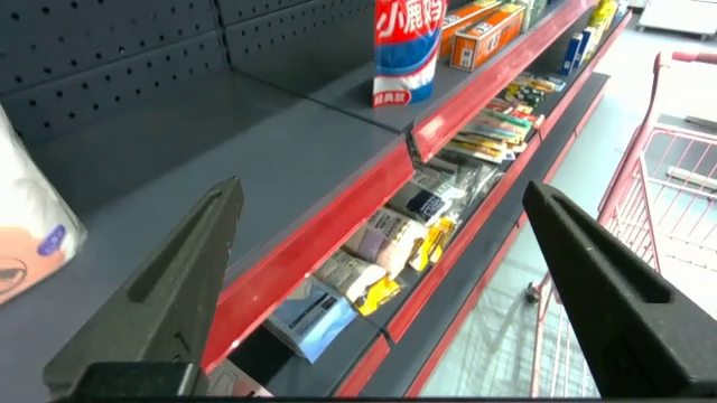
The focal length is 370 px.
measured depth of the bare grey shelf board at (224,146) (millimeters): 390
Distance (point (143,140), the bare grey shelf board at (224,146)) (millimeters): 96
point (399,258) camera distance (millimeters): 764
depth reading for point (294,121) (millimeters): 424
